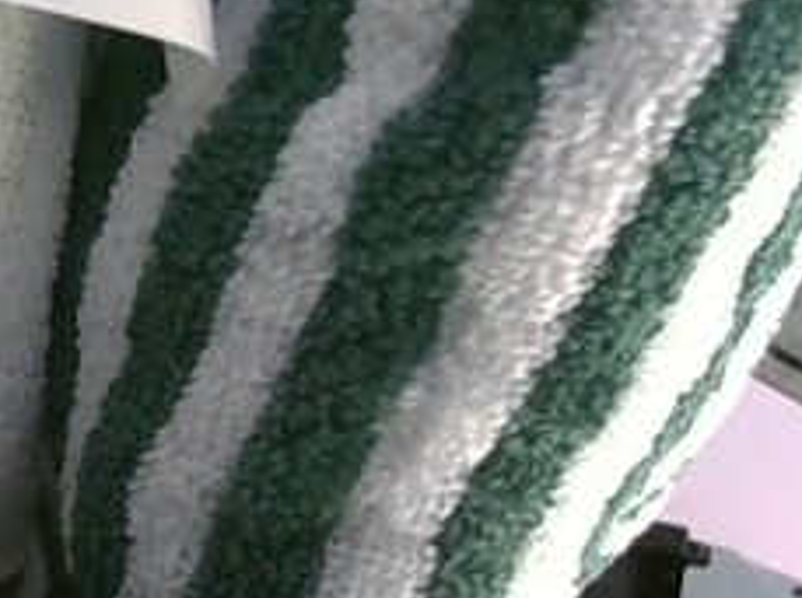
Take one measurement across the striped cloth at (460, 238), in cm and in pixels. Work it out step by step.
True size: about 6.5 cm
Opposite edges: (101, 47), (738, 387)
Size in pixels = sqrt((738 - 101)^2 + (387 - 47)^2) = 722 px
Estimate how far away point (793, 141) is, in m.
0.11
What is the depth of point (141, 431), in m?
0.12
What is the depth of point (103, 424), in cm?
11.9
